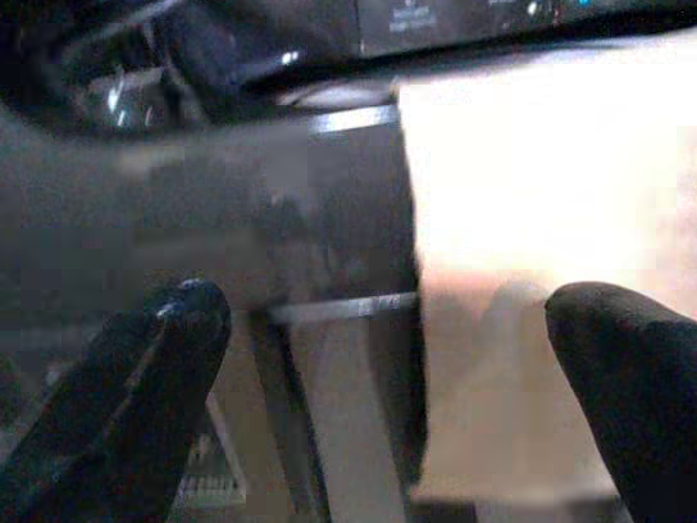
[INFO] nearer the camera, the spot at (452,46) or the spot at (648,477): spot at (648,477)
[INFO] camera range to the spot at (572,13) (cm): 51.7
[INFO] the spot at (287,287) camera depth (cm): 13.0
